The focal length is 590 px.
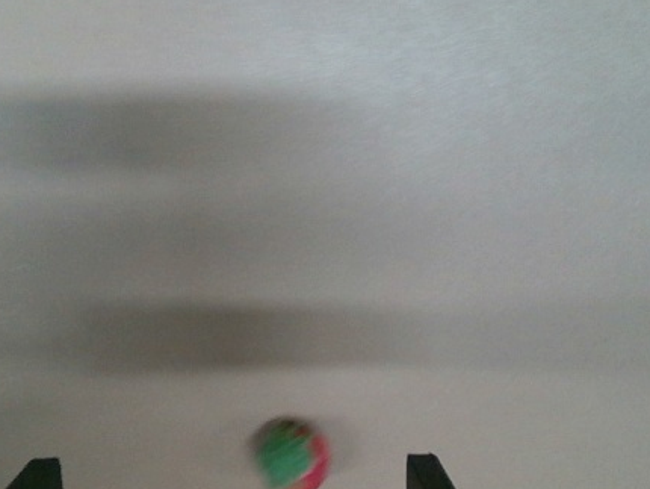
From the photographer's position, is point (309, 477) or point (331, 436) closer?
point (309, 477)

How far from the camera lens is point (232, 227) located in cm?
24.9

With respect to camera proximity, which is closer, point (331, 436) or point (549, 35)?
point (549, 35)

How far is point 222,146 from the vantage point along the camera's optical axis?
24.0 centimetres

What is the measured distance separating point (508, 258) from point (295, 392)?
0.112 m

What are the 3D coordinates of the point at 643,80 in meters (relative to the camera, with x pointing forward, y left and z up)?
(0.246, -0.127, 0.066)

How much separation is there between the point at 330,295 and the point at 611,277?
0.123 m

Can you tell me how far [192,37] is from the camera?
0.753 feet

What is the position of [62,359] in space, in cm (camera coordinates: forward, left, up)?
(25.7, 12.0, -5.3)

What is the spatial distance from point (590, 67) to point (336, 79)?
0.102 m

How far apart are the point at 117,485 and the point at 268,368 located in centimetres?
9.7

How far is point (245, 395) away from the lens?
0.268 metres

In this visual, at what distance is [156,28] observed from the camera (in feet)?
0.747

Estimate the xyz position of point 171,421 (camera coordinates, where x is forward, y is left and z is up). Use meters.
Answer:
(0.269, 0.072, -0.083)

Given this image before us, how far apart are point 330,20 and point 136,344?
0.161 metres

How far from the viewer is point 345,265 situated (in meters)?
0.256

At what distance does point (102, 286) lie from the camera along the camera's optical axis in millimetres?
251

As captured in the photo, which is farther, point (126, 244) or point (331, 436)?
point (331, 436)

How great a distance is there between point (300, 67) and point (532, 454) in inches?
8.23

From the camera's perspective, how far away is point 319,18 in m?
0.232

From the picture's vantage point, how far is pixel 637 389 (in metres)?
0.280
